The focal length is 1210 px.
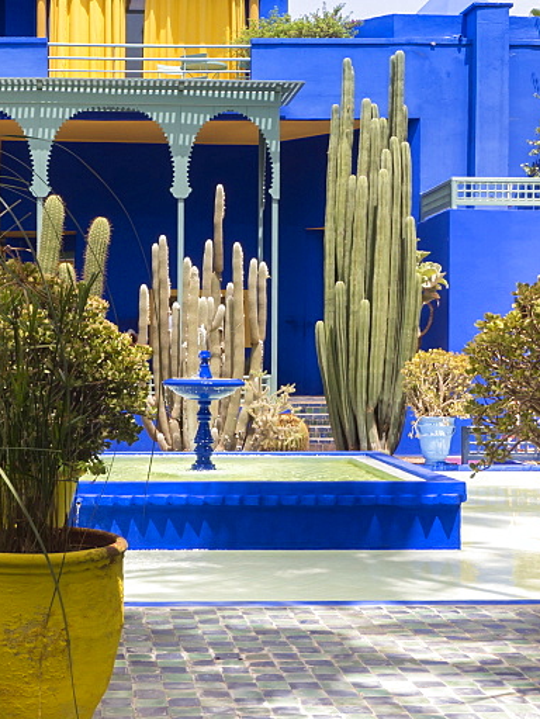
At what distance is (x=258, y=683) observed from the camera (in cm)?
422

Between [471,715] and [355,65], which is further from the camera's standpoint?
[355,65]

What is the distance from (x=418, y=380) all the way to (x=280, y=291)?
5.76m

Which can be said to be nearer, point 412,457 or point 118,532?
point 118,532

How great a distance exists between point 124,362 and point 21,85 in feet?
35.2

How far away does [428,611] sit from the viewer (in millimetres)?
5530

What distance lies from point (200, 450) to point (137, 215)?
325 inches

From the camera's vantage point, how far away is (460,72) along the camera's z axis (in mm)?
17505

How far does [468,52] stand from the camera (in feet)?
57.4

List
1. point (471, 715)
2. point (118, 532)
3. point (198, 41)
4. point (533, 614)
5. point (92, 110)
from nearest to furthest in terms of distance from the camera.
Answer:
point (471, 715), point (533, 614), point (118, 532), point (92, 110), point (198, 41)

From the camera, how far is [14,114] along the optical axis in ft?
51.3

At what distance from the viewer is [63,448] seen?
3067 millimetres

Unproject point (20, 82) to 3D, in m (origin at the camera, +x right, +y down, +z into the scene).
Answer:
(-3.25, -3.62, 15.53)

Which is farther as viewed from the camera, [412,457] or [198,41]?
[198,41]

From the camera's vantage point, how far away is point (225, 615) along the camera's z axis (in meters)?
5.45

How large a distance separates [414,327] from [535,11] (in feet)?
25.4

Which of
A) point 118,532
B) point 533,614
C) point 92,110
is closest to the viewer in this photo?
point 533,614

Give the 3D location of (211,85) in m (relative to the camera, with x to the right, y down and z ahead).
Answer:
(-0.77, -3.59, 15.77)

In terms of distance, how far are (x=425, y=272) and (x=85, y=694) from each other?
38.9 ft

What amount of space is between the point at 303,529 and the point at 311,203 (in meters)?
10.8

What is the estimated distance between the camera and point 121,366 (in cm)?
572

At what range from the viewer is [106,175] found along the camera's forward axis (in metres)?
18.5

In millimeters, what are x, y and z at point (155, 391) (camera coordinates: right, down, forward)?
(-1245, 351, 13047)
